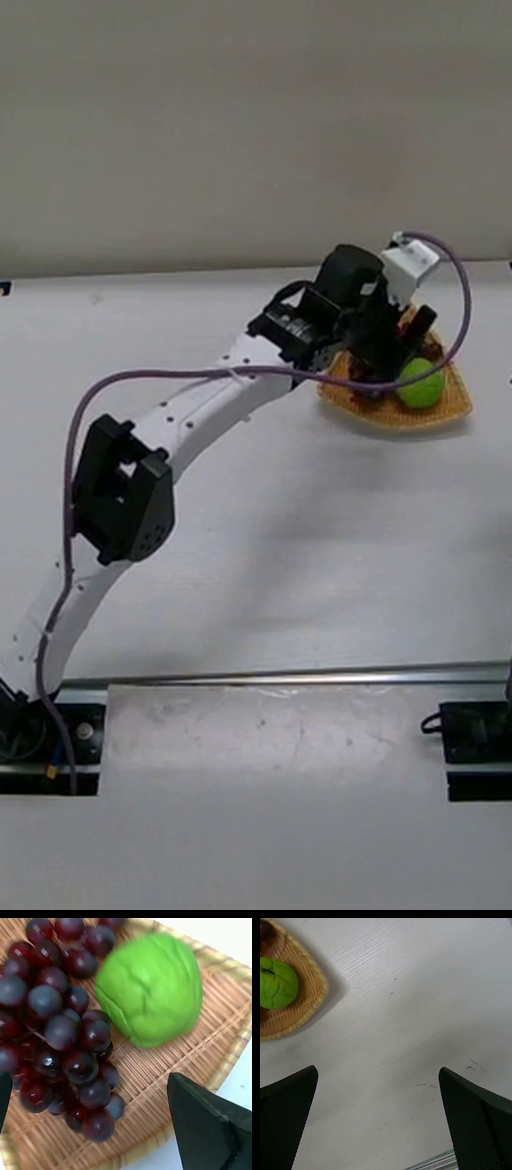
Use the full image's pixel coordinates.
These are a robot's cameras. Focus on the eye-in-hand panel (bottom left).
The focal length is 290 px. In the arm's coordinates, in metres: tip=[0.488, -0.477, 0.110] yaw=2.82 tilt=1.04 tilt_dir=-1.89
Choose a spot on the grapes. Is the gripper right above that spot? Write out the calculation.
Grapes: pixel (48, 1029)
Going straight down, the gripper lands at: (88, 1079)
Gap right in the image ≈ -0.023 m
Gap up in the image ≈ 0.028 m
Image right, in the arm's axes = (cos(yaw), sin(yaw)) = (cos(2.82), sin(2.82)) = (-0.949, 0.316)
Image up, in the arm's axes = (-sin(yaw), cos(yaw)) = (-0.316, -0.949)
Move = gap right * image right + gap up * image up = -0.023 * (-0.949, 0.316) + 0.028 * (-0.316, -0.949) = (0.013, -0.034) m
New position = tip + move = (0.488, -0.477) + (0.013, -0.034) = (0.501, -0.511) m
Distance to move = sqrt(0.013^2 + (-0.034)^2) = 0.036 m
Lined up (within 0.02 m)? 0.036 >= 0.02, so no
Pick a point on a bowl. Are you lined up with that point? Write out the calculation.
Bowl: pixel (234, 1022)
Going straight down, the gripper lands at: (88, 1079)
Gap right in the image ≈ 0.104 m
Gap up in the image ≈ 0.044 m
Image right, in the arm's axes = (cos(yaw), sin(yaw)) = (cos(2.82), sin(2.82)) = (-0.949, 0.316)
Image up, in the arm's axes = (-sin(yaw), cos(yaw)) = (-0.316, -0.949)
Move = gap right * image right + gap up * image up = 0.104 * (-0.949, 0.316) + 0.044 * (-0.316, -0.949) = (-0.113, -0.009) m
New position = tip + move = (0.488, -0.477) + (-0.113, -0.009) = (0.375, -0.486) m
Distance to move = sqrt((-0.113)^2 + (-0.009)^2) = 0.113 m
Lined up (within 0.02 m)? 0.113 >= 0.02, so no
